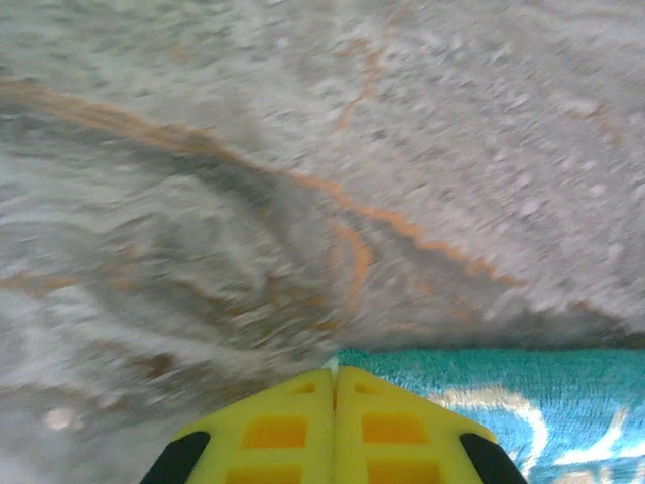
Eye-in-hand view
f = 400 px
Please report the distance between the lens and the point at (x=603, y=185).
4.3 in
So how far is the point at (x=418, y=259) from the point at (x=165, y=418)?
2.7 in
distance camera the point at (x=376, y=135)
3.5 in
